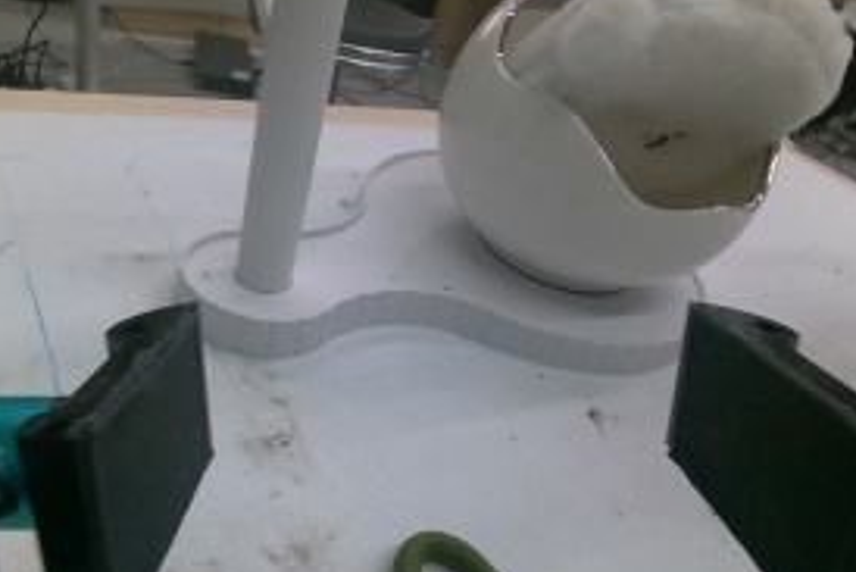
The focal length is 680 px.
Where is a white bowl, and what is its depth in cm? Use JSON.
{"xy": [567, 223], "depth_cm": 25.0}
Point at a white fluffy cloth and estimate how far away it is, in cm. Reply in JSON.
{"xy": [691, 54], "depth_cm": 21.6}
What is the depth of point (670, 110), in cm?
24.4
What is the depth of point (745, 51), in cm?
21.9
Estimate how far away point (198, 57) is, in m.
2.26
